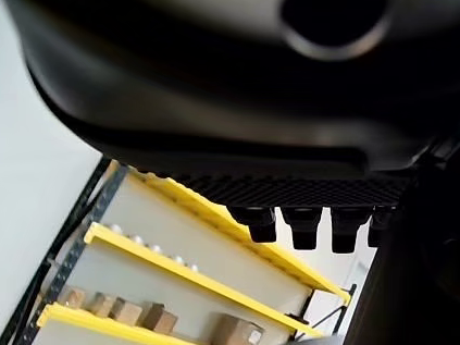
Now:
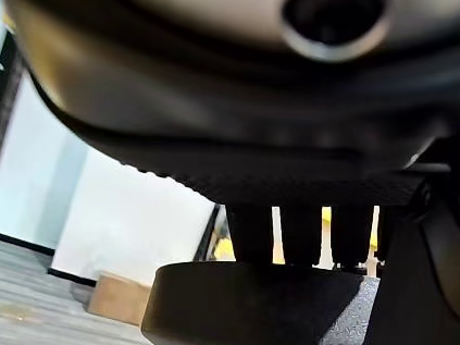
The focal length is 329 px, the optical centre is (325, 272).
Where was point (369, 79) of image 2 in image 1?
on the gripper
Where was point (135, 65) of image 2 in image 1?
on the gripper
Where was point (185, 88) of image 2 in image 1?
on the gripper
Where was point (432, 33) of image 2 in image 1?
on the gripper
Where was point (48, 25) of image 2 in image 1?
on the gripper
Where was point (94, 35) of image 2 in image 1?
on the gripper
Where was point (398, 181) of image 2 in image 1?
on the gripper
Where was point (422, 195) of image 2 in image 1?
on the gripper
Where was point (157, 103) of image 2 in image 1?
on the gripper
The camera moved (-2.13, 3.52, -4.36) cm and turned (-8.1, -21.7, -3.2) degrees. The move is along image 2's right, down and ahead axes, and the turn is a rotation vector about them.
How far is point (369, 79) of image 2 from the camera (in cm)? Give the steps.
Same point in image 1: it moves with the camera, so can't triangulate
Depth ≈ 4.4 cm
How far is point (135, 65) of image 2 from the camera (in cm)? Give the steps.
Same point in image 1: it moves with the camera, so can't triangulate
Depth ≈ 4.5 cm
